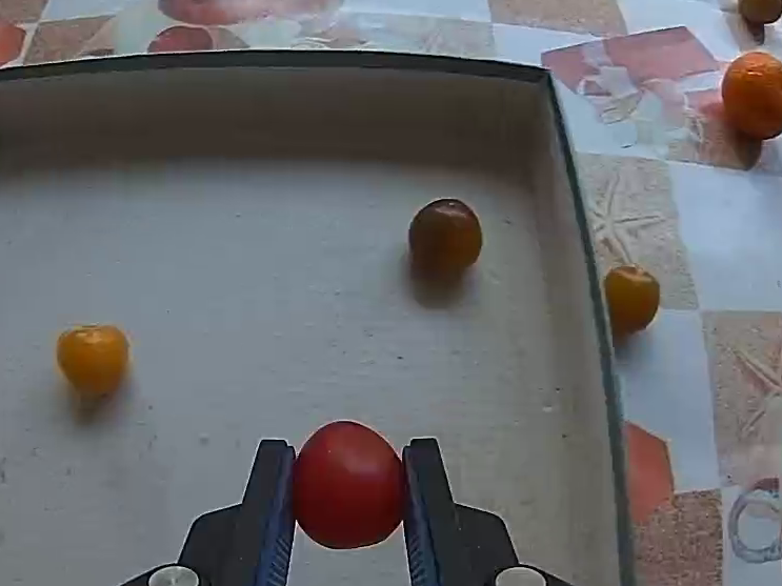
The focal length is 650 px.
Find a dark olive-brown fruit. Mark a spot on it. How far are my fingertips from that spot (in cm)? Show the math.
Where the fingertips would meet: pixel (348, 460), depth ≈ 13.1 cm
Dark olive-brown fruit: pixel (444, 239), depth ≈ 19.2 cm
Ahead = object depth - fingertip depth = 19.2 - 13.1 = 6.1 cm
Right of the fingertips ≈ 2.9 cm
Down from the fingertips ≈ -5.0 cm
Straight-line distance = sqrt(ahead^2 + right^2 + down^2) = sqrt(6.1^2 + 2.9^2 + (-5.0)^2) = 8.4 cm
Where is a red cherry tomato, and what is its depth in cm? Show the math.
Pixel: (349, 486)
Opposite edges: (349, 421), (349, 549)
Size in the image = 549 - 421 = 128 px
Real size ≈ 2.3 cm
Distance from the camera = focal length * real size / size in the image = 650 * 2.3 / 128 = 11.7 cm
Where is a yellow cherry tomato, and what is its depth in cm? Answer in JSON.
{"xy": [92, 358], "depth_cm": 17.0}
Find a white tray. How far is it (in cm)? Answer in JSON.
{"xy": [260, 79], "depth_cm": 20.6}
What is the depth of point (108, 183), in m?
0.21
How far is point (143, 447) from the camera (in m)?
0.18
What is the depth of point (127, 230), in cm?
20.6
